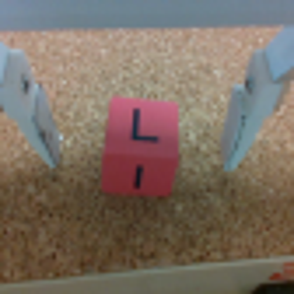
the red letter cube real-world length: 4.7 cm
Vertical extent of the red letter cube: 3.6 cm
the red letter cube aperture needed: 3.3 cm
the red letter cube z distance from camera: 16.9 cm
